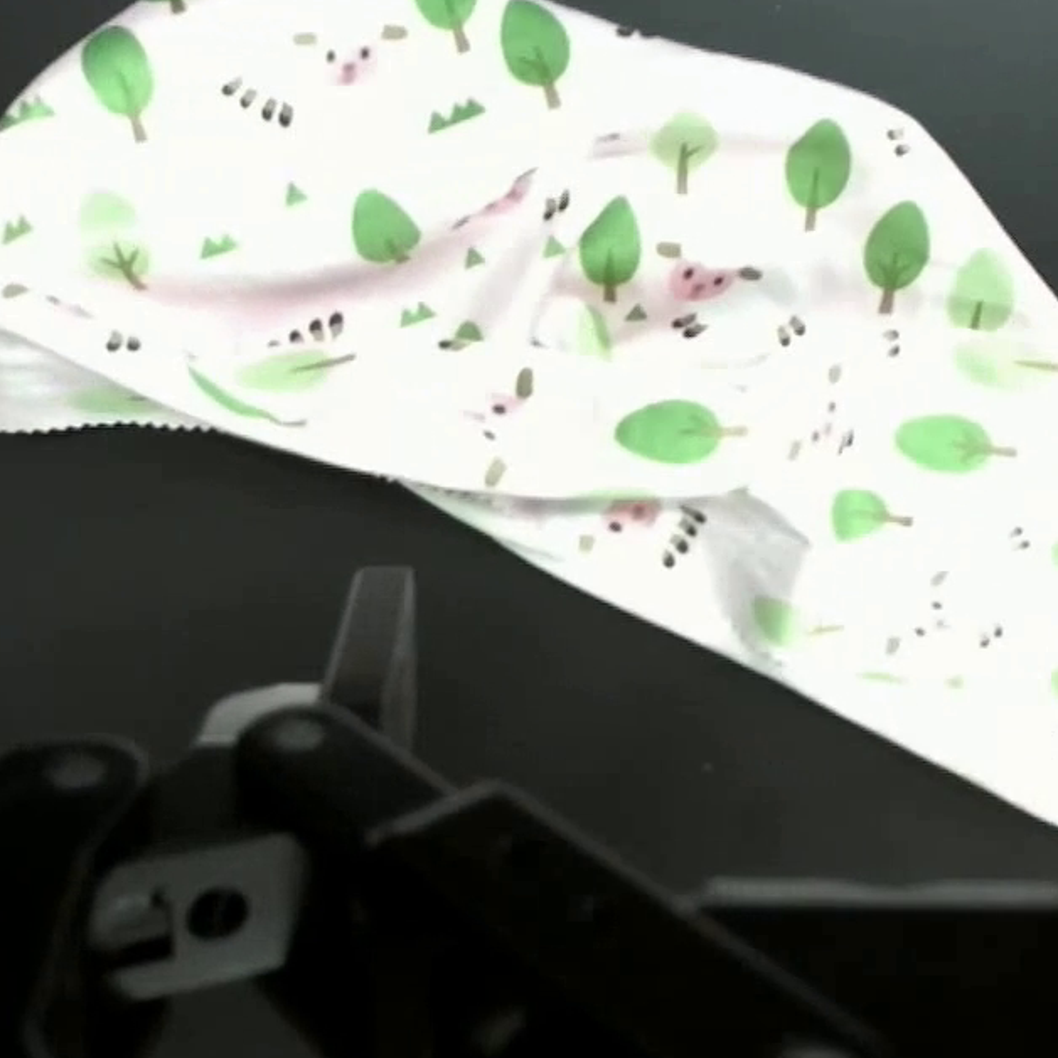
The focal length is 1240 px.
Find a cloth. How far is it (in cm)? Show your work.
Position in the image: (445, 233)
Edges: (538, 567), (729, 57)
Size in pixels = √((729 − 538)² + (567 − 57)²) = 545 px
Physical size ≈ 11.1 cm
Depth = focal length × physical size / size in pixels = 1240 × 11.1 / 545 = 25.3 cm
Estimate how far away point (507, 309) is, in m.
0.259
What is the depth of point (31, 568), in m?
0.274
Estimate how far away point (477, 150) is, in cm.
24.8
